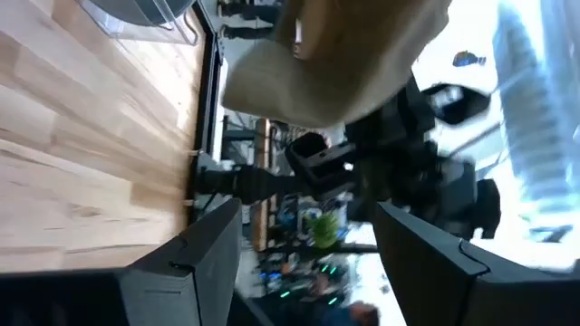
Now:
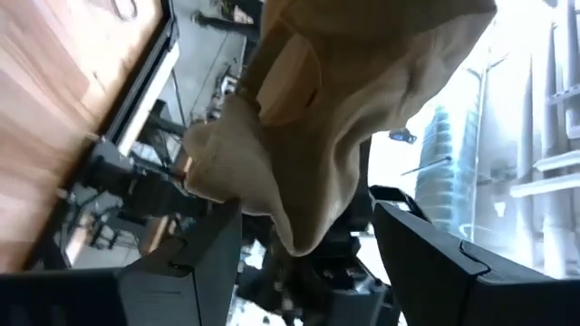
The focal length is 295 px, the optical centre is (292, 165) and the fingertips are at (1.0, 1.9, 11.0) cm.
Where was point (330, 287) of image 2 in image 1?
[432, 183]
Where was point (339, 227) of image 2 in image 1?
[413, 137]
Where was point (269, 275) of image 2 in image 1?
[370, 196]
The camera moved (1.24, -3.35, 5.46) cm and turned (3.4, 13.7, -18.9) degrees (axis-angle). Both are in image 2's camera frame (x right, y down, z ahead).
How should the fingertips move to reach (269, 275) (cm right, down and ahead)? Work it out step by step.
Match in image 1: (370, 196)
Lens distortion: small
Corrected for the turn = (370, 196) rotated by (-3.4, -13.7, 18.9) degrees = (283, 224)
Shift in y = 224 - 275 = -51 px
Pixels from centre = 224 - 165 = 59 px
Depth = (focal length · move down - pixels from centre · move ahead) / shift = (295 · (-3.35) - 59 · 5.46) / (-51) = (-988.25 - 322.14) / (-51) = -1310.39 / (-51) = 25.7 cm
Right of the camera = (x - centre x) · depth / focal length = (269 - 292) · 25.7 / 295 = -2.0 cm
Down from the camera = (y - centre y) · depth / focal length = (275 - 165) · 25.7 / 295 = 9.6 cm
Offset = (right, down, depth) - fingertips = (-2.0, 9.6, 25.7) - (1.0, 1.9, 11.0) = (-3.0, 7.7, 14.7) cm
Would the fingertips close on that exact spot? no
